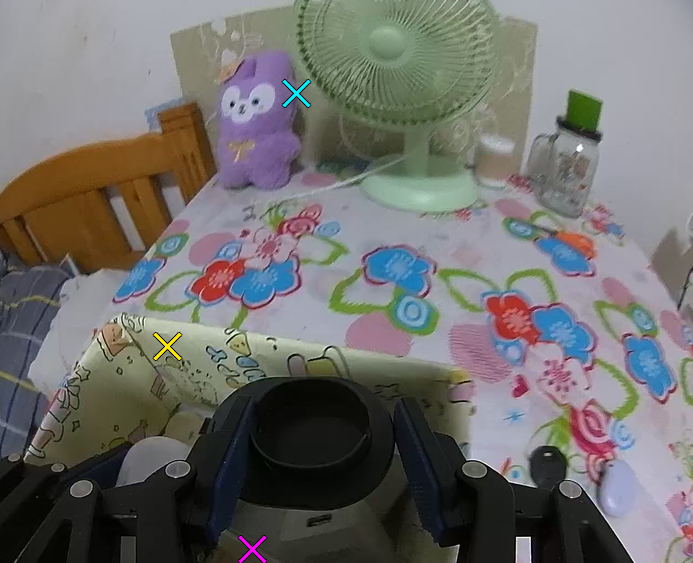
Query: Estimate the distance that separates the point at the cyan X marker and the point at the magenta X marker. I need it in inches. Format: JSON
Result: {"value_in": 20.6}
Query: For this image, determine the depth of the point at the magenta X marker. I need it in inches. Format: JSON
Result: {"value_in": 4.6}
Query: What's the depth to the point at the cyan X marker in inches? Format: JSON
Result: {"value_in": 17.4}
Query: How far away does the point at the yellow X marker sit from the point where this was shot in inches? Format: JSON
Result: {"value_in": 6.4}
